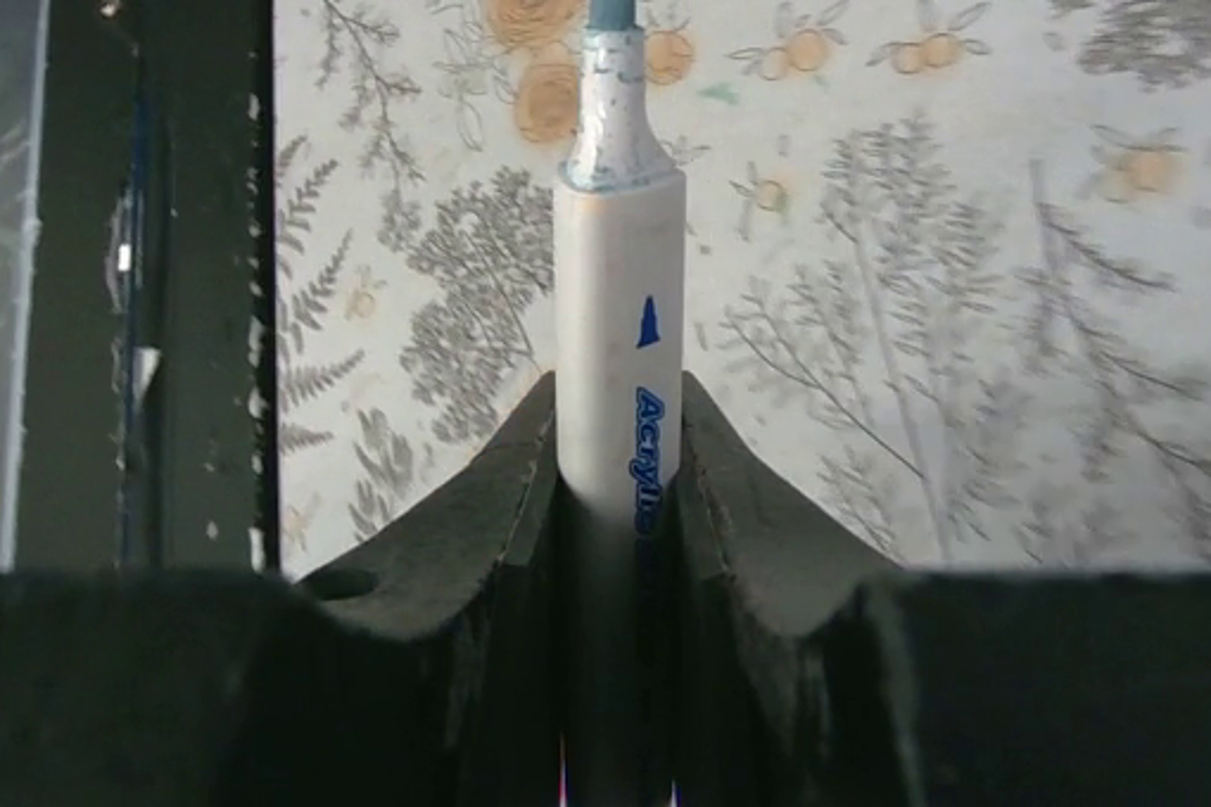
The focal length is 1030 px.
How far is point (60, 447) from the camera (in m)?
0.381
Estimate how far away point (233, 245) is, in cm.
37.0
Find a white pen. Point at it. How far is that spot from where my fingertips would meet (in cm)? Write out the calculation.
Where the fingertips would meet: pixel (619, 394), depth ≈ 14.9 cm
White pen: pixel (618, 195), depth ≈ 9.0 cm
Ahead = object depth − fingertip depth = 9.0 − 14.9 = -5.9 cm
Right of the fingertips ≈ 0.0 cm
Down from the fingertips ≈ -2.5 cm
Total distance = √(ahead² + right² + down²) = √((-5.9)² + 0.0² + (-2.5)²) = 6.4 cm
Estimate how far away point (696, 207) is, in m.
0.292
